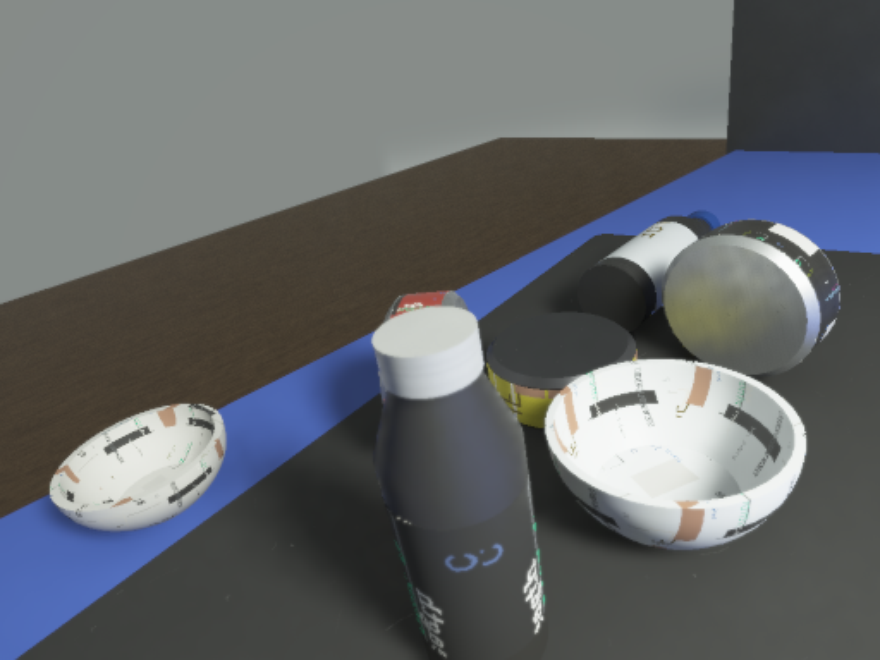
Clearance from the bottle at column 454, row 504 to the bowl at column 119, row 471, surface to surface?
about 13.8 cm
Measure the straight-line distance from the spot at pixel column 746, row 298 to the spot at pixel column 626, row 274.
about 8.2 cm
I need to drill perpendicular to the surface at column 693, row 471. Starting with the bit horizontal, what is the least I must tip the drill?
about 90°
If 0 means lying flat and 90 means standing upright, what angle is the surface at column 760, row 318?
about 90°
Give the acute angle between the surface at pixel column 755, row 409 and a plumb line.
about 12°
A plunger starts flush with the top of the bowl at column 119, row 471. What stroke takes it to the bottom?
about 2.9 cm
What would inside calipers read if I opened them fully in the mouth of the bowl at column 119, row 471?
about 8.0 cm
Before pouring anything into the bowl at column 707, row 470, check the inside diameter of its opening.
about 9.3 cm
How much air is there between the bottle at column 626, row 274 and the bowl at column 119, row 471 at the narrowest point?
about 24.7 cm
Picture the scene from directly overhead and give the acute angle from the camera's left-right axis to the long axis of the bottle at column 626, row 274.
about 46°
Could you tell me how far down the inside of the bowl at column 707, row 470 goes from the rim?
about 3.8 cm
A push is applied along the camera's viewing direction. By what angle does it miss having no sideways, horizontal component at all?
about 64°
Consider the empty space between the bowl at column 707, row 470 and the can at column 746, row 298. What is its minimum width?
about 5.5 cm
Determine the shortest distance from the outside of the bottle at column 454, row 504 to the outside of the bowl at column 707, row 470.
about 2.8 cm
